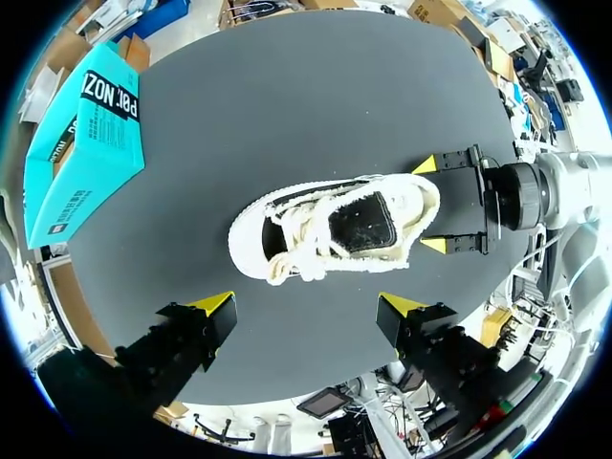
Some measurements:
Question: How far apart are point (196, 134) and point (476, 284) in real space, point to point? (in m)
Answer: 0.568m

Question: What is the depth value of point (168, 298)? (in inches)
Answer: 9.6in

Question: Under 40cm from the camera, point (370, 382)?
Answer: No

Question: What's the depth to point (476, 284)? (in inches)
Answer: 11.7in

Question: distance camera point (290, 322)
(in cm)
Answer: 26.5cm

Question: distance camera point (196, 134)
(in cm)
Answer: 22.9cm

